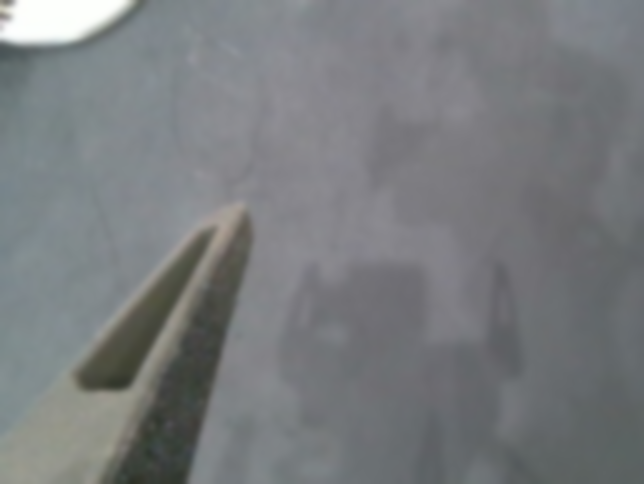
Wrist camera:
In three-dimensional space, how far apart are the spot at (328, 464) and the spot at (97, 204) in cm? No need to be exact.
19
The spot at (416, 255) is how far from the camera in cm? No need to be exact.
30
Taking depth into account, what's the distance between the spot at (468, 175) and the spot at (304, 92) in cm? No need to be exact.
10
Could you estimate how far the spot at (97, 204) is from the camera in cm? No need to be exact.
32
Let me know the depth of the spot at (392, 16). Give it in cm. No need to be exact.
30
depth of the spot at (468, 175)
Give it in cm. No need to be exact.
29
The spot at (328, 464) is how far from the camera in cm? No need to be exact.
30
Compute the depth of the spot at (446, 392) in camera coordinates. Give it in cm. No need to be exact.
29
